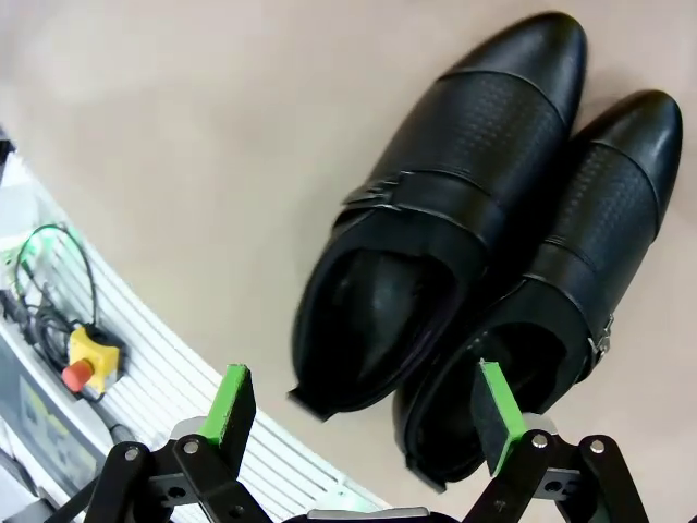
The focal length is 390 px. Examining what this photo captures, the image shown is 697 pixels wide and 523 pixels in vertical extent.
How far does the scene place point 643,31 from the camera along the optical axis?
184mm

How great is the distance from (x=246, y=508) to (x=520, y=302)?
12.8 cm

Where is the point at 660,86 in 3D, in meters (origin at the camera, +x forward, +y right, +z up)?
(0.191, 0.215, 0.126)

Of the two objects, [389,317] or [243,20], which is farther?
[243,20]

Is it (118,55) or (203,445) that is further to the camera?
(118,55)

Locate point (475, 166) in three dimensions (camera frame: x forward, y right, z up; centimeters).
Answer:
(17.5, 5.9, 4.8)

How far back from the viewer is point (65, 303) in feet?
1.85

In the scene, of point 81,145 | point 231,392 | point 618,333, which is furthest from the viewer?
point 81,145

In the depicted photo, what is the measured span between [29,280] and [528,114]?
0.76 metres

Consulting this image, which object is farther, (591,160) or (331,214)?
(331,214)

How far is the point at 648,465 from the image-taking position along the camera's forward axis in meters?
0.24

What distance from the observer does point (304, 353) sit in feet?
0.63

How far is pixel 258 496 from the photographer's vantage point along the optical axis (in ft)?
1.74

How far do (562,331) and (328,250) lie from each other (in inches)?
4.47

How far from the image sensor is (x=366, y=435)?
0.979ft

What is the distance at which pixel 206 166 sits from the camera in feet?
0.94

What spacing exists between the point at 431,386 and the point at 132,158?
1.003 feet

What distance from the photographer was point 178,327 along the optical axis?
32.5 cm

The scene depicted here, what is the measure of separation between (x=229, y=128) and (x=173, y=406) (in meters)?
0.44

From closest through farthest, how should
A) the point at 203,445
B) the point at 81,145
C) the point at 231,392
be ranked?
the point at 203,445
the point at 231,392
the point at 81,145

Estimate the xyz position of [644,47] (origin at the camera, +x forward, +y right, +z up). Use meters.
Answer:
(0.187, 0.205, 0.154)

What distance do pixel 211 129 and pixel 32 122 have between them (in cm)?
28.7

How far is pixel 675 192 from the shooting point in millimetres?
203
